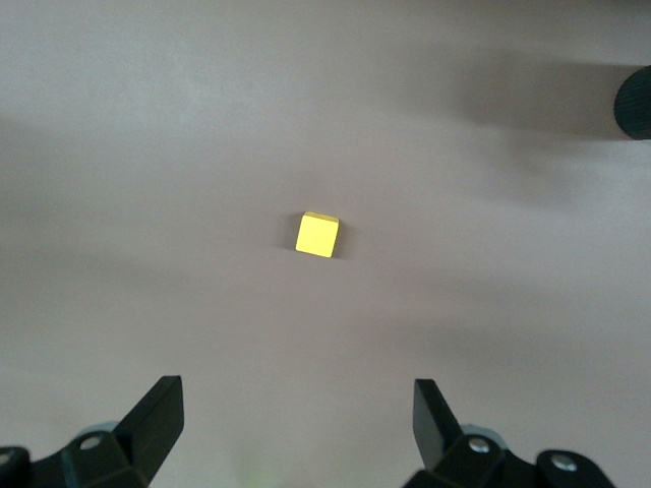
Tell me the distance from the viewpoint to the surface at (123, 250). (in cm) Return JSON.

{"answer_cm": 59.0}

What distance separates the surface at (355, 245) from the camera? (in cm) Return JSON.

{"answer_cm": 57.7}

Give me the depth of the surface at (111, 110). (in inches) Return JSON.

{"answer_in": 21.6}

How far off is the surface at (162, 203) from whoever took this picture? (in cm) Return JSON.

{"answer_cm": 57.4}

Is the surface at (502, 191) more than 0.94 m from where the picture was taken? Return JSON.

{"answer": false}

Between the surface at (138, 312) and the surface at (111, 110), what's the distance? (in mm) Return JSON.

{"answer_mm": 301}

